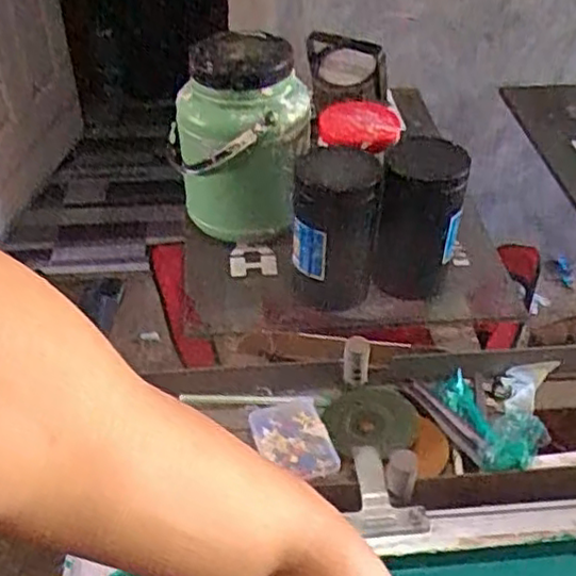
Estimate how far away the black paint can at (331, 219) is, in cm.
83.8
